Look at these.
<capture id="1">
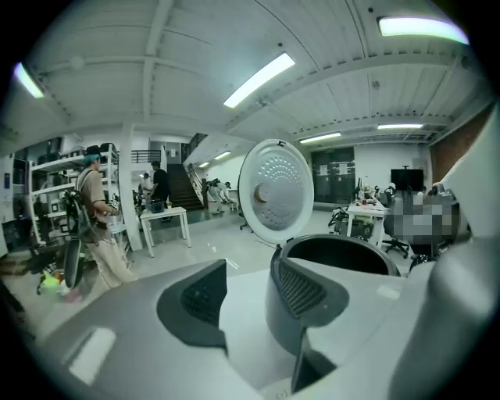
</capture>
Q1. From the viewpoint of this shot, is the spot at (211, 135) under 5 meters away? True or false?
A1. True

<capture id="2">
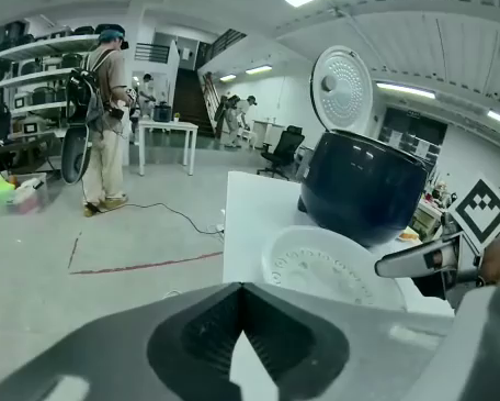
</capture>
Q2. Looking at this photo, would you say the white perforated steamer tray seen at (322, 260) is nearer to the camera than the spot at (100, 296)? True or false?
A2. True

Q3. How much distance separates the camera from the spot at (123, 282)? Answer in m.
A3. 0.76 meters

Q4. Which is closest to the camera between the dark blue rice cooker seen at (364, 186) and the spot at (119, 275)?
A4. The dark blue rice cooker seen at (364, 186)

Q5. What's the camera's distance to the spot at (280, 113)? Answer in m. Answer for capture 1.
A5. 2.40 meters

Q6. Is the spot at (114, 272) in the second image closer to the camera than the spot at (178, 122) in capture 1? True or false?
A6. True

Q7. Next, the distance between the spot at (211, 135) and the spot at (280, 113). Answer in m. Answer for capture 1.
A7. 1.89 meters

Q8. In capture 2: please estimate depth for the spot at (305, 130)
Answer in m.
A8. 3.61 meters

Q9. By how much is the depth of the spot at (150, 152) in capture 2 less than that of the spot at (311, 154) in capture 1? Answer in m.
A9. 2.15 meters

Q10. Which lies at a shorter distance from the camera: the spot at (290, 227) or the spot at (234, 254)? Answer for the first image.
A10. The spot at (290, 227)

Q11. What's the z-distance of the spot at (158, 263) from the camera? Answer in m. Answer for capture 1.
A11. 1.49 meters

